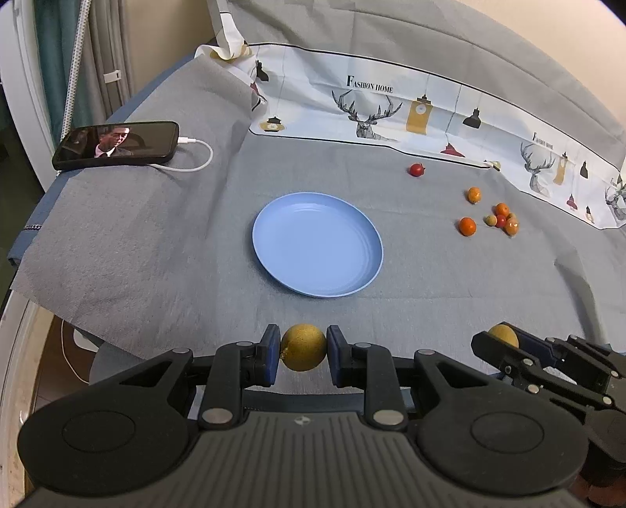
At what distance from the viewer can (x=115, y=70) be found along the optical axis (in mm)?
532

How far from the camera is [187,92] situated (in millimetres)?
373

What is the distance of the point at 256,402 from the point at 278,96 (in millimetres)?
664

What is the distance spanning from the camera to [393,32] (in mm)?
522

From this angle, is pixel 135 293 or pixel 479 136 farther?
pixel 479 136

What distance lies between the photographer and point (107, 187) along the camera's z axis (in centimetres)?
24.6

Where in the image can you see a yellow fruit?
(304, 352)

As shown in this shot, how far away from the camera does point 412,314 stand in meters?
0.408

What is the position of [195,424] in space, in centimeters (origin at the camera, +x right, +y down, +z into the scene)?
(-2.6, 3.8, 5.7)

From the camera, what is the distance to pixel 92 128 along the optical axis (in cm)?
27.3

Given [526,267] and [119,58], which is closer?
[526,267]

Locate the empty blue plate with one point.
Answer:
[273, 251]

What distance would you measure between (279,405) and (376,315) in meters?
0.181

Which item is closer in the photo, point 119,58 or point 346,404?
point 346,404

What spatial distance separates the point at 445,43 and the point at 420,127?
0.262 meters

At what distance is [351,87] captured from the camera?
63.0 cm

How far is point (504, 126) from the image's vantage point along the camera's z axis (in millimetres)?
641

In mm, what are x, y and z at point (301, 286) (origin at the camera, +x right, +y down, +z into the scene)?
(-6, 35, 398)

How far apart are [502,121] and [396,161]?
0.408 meters
